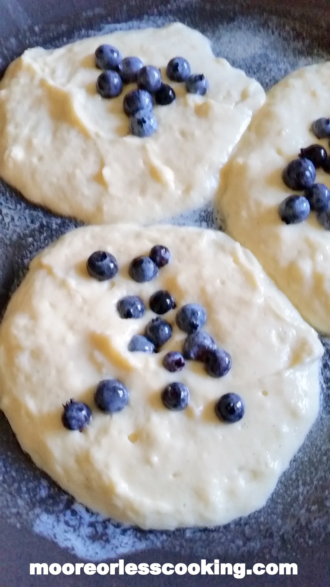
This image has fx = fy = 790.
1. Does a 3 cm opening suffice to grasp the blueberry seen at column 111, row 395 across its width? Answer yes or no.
Yes.
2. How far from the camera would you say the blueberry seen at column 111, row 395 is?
29.7 cm.
